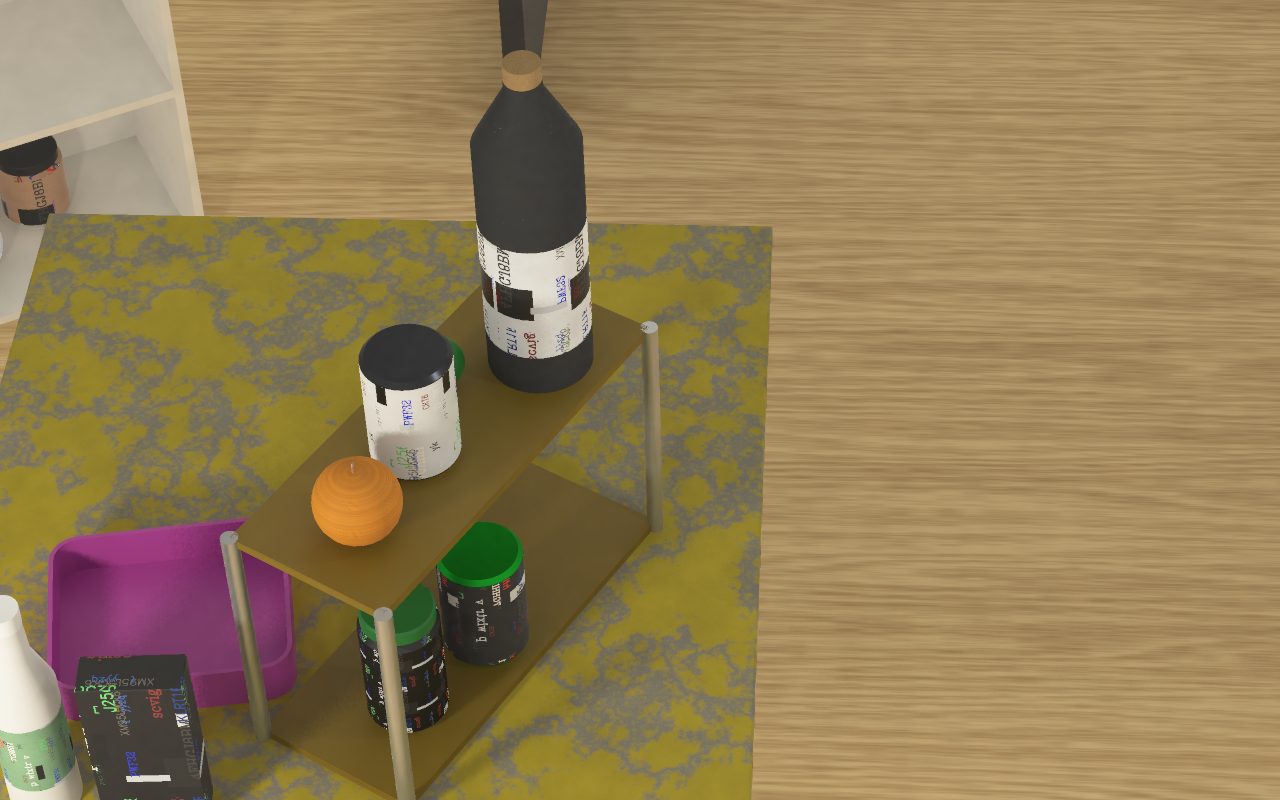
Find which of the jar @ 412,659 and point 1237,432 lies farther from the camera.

point 1237,432

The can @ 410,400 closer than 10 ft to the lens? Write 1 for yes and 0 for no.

1

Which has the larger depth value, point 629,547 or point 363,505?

point 629,547

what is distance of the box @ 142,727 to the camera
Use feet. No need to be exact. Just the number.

8

